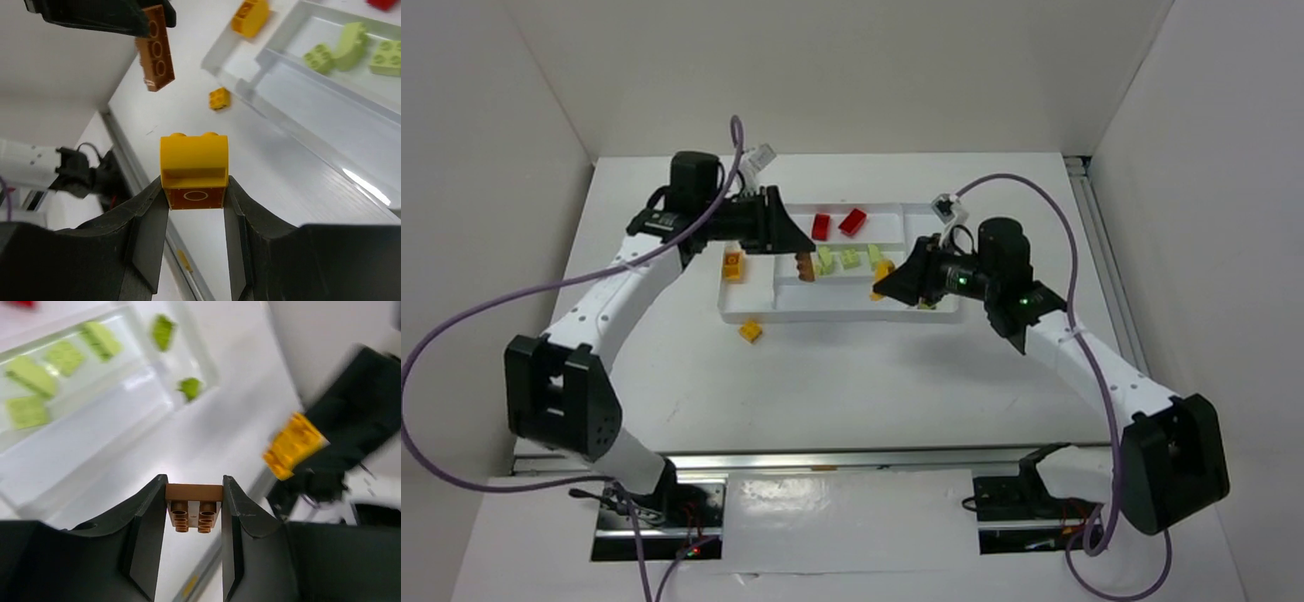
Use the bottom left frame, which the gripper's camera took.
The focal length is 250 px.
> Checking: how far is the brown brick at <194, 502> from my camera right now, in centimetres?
I'd say 13.7cm.
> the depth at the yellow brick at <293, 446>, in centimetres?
Roughly 23.2cm from the viewpoint.
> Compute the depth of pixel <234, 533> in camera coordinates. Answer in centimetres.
Approximately 7.1cm.
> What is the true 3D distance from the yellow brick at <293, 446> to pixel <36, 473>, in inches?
11.1in or so.
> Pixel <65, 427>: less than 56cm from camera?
yes
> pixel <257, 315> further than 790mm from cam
no
